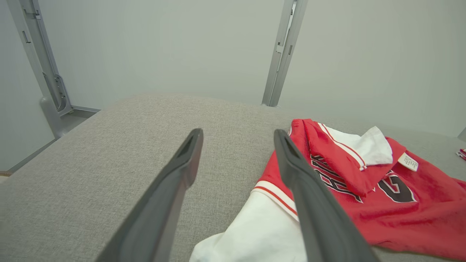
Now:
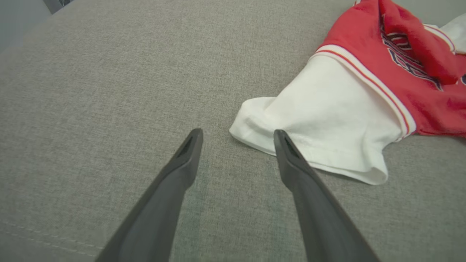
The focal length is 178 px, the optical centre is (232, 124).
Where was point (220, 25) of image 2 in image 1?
hidden
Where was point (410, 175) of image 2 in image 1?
out of view
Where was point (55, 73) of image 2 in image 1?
[49, 216]
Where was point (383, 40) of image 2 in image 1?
[312, 160]
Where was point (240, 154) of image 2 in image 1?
out of view
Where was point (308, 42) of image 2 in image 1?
[255, 168]
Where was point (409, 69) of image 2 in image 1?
[333, 185]
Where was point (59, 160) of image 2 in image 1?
out of view
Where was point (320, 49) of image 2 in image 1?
[257, 185]
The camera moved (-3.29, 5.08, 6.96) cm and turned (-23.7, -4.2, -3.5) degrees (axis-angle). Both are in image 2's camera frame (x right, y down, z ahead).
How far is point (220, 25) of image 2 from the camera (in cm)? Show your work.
In image 1: hidden, so can't triangulate
Estimated depth ≈ 20.2 cm
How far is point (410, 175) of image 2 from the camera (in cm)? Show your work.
In image 1: out of view, so can't triangulate
Estimated depth ≈ 13.5 cm
